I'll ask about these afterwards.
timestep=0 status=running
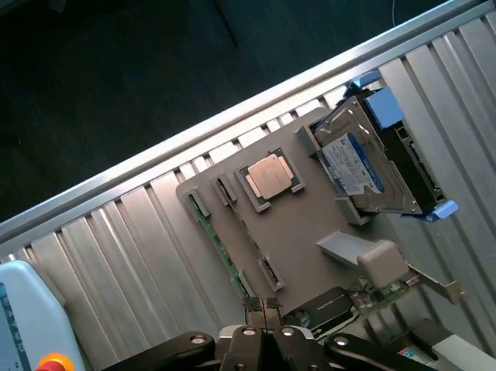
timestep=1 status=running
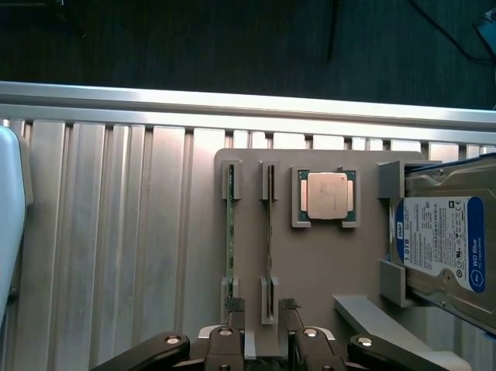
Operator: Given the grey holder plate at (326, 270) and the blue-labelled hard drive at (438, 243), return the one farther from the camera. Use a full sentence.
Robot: In this photo, of the grey holder plate at (326, 270) and the blue-labelled hard drive at (438, 243), the more distant one is the grey holder plate.
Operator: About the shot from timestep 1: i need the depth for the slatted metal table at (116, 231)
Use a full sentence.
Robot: In camera coordinates, the slatted metal table at (116, 231) has a depth of 29.6 cm.
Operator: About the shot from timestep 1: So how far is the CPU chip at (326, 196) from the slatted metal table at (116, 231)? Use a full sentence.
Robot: The actual distance between the CPU chip at (326, 196) and the slatted metal table at (116, 231) is close to 20.4 cm.
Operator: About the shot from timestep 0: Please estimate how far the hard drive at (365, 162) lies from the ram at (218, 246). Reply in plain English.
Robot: Straight-line distance, the hard drive at (365, 162) to the ram at (218, 246): 17.8 cm.
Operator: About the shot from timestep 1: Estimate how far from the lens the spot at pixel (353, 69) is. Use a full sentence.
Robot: The spot at pixel (353, 69) lies at roughly 119.0 cm from the camera.
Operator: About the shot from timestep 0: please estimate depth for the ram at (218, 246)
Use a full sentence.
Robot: The depth of the ram at (218, 246) is 34.2 cm.
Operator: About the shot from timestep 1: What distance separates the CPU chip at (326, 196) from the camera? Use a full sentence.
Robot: The range from the camera to the CPU chip at (326, 196) is 28.2 cm.
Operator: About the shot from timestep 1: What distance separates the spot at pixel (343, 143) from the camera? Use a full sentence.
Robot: The spot at pixel (343, 143) sits 30.9 cm from the camera.
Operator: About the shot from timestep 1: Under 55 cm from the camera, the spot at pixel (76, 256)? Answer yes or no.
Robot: Yes
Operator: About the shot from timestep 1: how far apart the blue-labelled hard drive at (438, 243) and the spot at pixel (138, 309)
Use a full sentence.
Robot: A straight line from the blue-labelled hard drive at (438, 243) to the spot at pixel (138, 309) would be 26.5 cm long.
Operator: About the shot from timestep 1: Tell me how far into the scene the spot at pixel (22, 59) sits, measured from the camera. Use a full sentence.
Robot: The spot at pixel (22, 59) sits 113.1 cm from the camera.
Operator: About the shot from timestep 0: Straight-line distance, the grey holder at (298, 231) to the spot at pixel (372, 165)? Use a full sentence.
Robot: The grey holder at (298, 231) and the spot at pixel (372, 165) sit about 14.1 cm from each other.
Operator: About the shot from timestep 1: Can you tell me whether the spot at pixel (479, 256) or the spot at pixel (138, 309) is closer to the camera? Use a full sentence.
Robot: Comparing the spot at pixel (479, 256) with the spot at pixel (138, 309), the nearer to the camera is the spot at pixel (479, 256).
